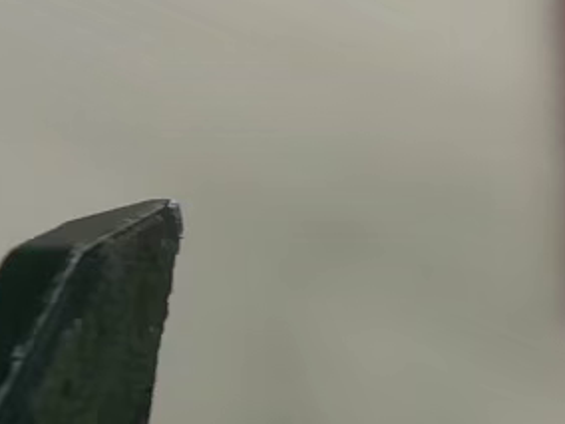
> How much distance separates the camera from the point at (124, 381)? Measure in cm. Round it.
About 8 cm.
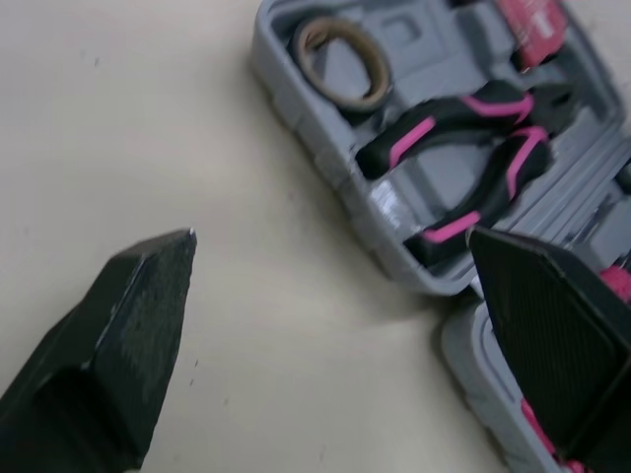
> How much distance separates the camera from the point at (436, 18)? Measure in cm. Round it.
About 19 cm.
